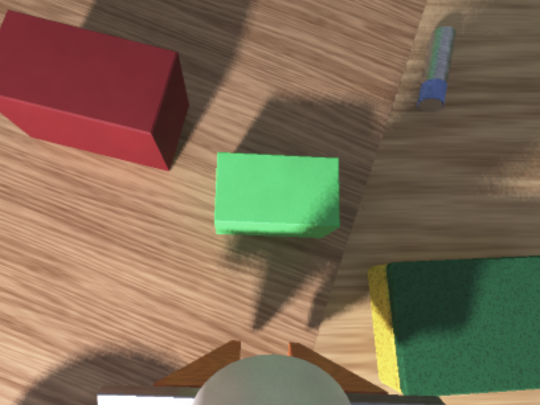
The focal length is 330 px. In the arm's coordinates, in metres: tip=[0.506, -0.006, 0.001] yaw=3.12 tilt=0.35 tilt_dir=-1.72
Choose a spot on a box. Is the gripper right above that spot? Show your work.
Box: at (86, 89)
Going straight down, the gripper lands at: (261, 348)
Error right in the image ~ -0.087 m
Error up in the image ~ 0.115 m
Image right, in the arm's axes = (cos(yaw), sin(yaw)) = (cos(3.12), sin(3.12)) = (-1.000, 0.022)
Image up, in the arm's axes = (-sin(yaw), cos(yaw)) = (-0.022, -1.000)
Move = error right * image right + error up * image up = -0.087 * (-1.000, 0.022) + 0.115 * (-0.022, -1.000) = (0.084, -0.117) m
New position = tip + move = (0.506, -0.006) + (0.084, -0.117) = (0.590, -0.123) m
Length of the move = sqrt(0.084**2 + (-0.117)**2) = 0.144 m
Lined up (within 0.02 m)? 0.144 >= 0.02, so no
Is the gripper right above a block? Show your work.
Block: at (277, 195)
Going straight down, the gripper lands at: (261, 348)
Error right in the image ~ 0.002 m
Error up in the image ~ 0.075 m
Image right, in the arm's axes = (cos(yaw), sin(yaw)) = (cos(3.12), sin(3.12)) = (-1.000, 0.022)
Image up, in the arm's axes = (-sin(yaw), cos(yaw)) = (-0.022, -1.000)
Move = error right * image right + error up * image up = 0.002 * (-1.000, 0.022) + 0.075 * (-0.022, -1.000) = (-0.004, -0.075) m
New position = tip + move = (0.506, -0.006) + (-0.004, -0.075) = (0.502, -0.081) m
Length of the move = sqrt((-0.004)**2 + (-0.075)**2) = 0.075 m
Lined up (within 0.02 m)? 0.075 >= 0.02, so no
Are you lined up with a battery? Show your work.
Battery: at (437, 69)
Going straight down, the gripper lands at: (261, 348)
Error right in the image ~ 0.099 m
Error up in the image ~ 0.163 m
Image right, in the arm's axes = (cos(yaw), sin(yaw)) = (cos(3.12), sin(3.12)) = (-1.000, 0.022)
Image up, in the arm's axes = (-sin(yaw), cos(yaw)) = (-0.022, -1.000)
Move = error right * image right + error up * image up = 0.099 * (-1.000, 0.022) + 0.163 * (-0.022, -1.000) = (-0.103, -0.161) m
New position = tip + move = (0.506, -0.006) + (-0.103, -0.161) = (0.403, -0.167) m
Length of the move = sqrt((-0.103)**2 + (-0.161)**2) = 0.191 m
Lined up (within 0.02 m)? 0.191 >= 0.02, so no
